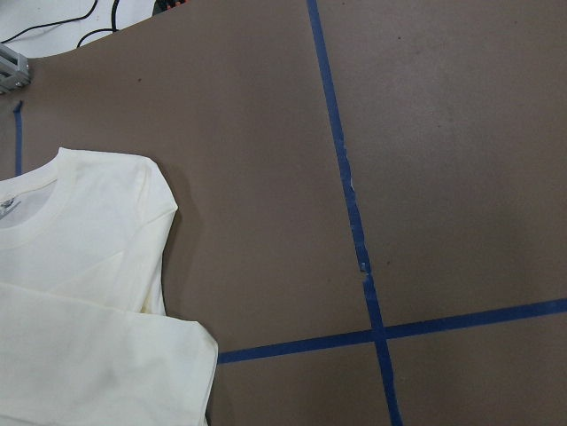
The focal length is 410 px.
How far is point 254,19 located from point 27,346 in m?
0.439

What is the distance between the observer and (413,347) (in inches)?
13.29

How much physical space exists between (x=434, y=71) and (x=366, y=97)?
0.065 m

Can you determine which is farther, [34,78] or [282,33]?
[34,78]

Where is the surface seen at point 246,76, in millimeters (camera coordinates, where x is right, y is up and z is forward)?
(-41, 145, 440)

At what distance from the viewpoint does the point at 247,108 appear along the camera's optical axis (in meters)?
0.432

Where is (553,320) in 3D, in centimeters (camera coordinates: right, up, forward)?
(20.6, -8.3, 31.2)

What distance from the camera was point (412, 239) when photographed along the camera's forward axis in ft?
1.166

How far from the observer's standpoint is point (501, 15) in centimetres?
37.1

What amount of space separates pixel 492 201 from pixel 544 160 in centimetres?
5.3

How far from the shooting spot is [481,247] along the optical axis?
1.108 ft

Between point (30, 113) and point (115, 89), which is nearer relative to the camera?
point (115, 89)

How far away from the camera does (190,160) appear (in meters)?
0.441

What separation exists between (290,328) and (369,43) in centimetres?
28.5

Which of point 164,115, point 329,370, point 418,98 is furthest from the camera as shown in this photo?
point 164,115

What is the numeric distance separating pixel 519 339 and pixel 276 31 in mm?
370

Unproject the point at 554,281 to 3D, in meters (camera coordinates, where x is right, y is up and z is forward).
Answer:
(0.209, -0.054, 0.317)

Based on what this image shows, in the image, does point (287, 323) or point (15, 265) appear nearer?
point (287, 323)

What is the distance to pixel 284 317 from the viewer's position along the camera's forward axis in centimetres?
37.5

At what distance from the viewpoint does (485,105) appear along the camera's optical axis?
0.360 m

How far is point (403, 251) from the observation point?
0.355m

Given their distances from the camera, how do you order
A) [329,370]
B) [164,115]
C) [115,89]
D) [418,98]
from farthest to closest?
[115,89] > [164,115] > [418,98] > [329,370]

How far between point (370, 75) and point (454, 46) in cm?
7.8
